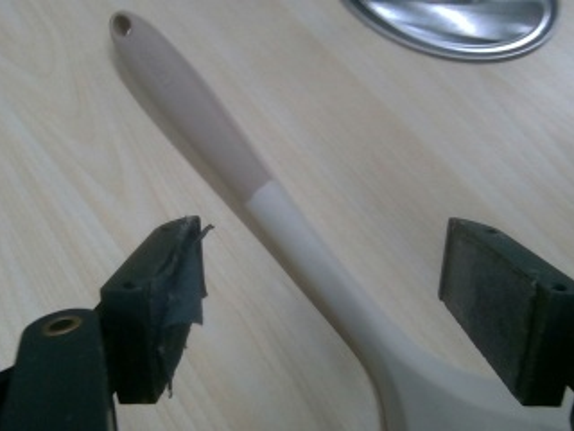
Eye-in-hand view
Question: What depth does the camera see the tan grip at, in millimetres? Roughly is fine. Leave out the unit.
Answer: 184

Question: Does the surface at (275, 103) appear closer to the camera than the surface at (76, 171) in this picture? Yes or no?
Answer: no

